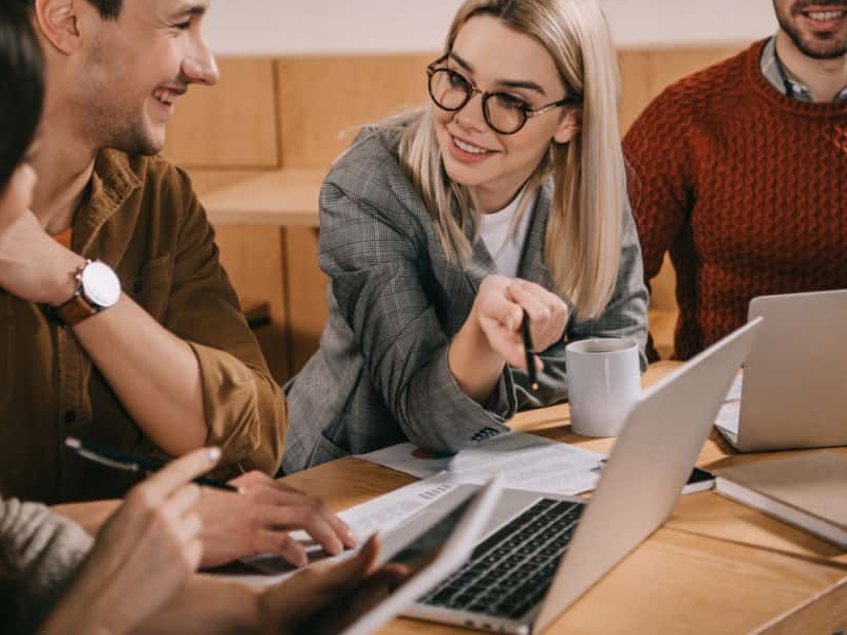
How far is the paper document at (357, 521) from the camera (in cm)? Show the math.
Endpoints: (248, 566), (462, 483)
Physical size ≈ 24.0 cm
Size in the image = √((462 - 248)² + (566 - 483)²) = 230 px
Focal length ≈ 1200 px
Depth = focal length · physical size / size in the image = 1200 · 24.0 / 230 = 125.2 cm
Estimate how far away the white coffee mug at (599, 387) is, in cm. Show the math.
Endpoints: (604, 337), (604, 437)
Physical size ≈ 12.3 cm
Size in the image = 437 - 337 = 100 px
Depth = focal length · physical size / size in the image = 1200 · 12.3 / 100 = 147.6 cm
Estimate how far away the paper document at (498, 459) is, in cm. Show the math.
Endpoints: (359, 456), (597, 482)
Physical size ≈ 28.0 cm
Size in the image = √((597 - 359)² + (482 - 456)²) = 239 px
Depth = focal length · physical size / size in the image = 1200 · 28.0 / 239 = 140.6 cm
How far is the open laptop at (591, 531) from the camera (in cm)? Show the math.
Endpoints: (426, 619), (761, 321)
Physical size ≈ 39.1 cm
Size in the image = √((761 - 426)² + (619 - 321)²) = 448 px
Depth = focal length · physical size / size in the image = 1200 · 39.1 / 448 = 104.7 cm
